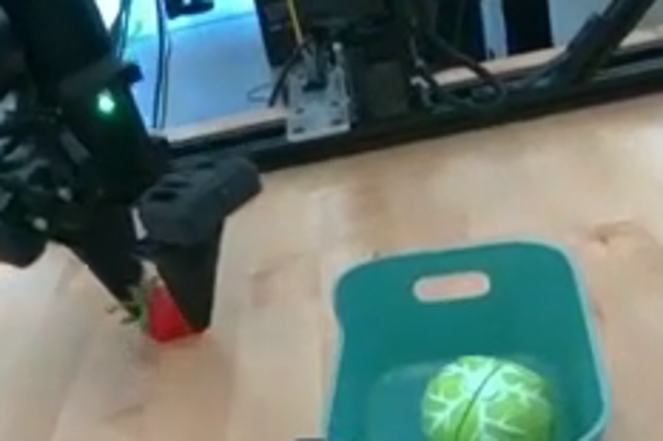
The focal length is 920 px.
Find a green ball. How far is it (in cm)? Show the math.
Pixel: (490, 419)
Endpoints: (422, 408), (550, 408)
Size in the image = 550 - 422 = 128 px
Physical size ≈ 4.7 cm
Depth = focal length · physical size / size in the image = 920 · 4.7 / 128 = 33.8 cm
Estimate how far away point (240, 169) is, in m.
0.44
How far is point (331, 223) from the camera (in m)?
0.62
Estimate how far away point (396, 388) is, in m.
0.43
